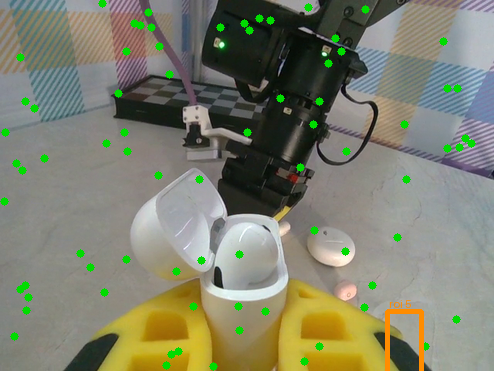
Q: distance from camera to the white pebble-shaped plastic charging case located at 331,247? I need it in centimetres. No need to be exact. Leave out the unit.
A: 30
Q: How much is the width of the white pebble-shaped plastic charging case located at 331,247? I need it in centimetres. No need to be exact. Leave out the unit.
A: 5
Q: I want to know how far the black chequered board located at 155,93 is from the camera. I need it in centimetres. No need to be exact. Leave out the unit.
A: 59
